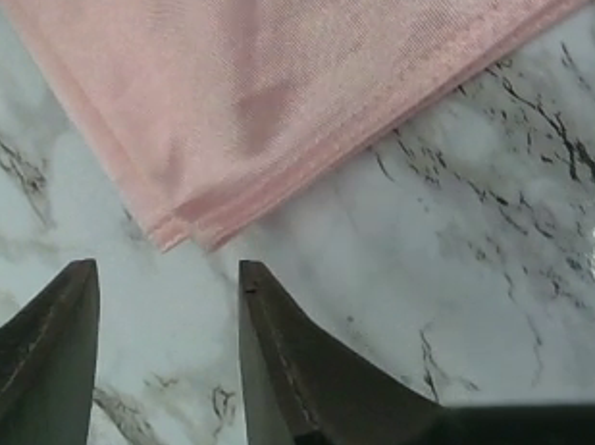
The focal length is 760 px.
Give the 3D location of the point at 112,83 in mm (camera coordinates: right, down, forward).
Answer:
(-49, -37, 197)

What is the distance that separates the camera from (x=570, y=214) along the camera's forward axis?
0.535ft

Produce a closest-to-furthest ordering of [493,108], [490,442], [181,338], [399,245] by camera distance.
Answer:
1. [490,442]
2. [493,108]
3. [399,245]
4. [181,338]

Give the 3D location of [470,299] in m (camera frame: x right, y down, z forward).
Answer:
(0.039, 0.017, 0.182)

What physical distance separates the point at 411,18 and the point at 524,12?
22 mm

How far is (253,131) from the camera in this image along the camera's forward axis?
0.184 m

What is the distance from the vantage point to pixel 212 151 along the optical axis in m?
0.192

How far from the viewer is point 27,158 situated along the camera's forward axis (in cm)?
22.3

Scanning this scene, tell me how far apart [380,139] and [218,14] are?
4.7cm

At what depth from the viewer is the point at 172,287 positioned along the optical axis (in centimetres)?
22.2

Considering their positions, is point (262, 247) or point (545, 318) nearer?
point (545, 318)

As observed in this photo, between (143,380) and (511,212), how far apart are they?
5.30 inches

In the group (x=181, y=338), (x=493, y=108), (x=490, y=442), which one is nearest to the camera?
(x=490, y=442)

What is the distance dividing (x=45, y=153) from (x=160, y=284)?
52 millimetres

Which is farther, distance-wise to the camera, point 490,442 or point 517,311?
point 517,311

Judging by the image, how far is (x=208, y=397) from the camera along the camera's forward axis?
236 millimetres

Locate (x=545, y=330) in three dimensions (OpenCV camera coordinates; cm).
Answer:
(5.4, 2.4, 17.8)

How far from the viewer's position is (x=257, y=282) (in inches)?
5.18

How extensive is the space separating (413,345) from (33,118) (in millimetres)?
124

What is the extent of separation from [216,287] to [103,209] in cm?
4.2

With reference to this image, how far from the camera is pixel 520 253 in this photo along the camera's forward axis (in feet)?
0.563

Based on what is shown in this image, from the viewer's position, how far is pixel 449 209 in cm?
17.4
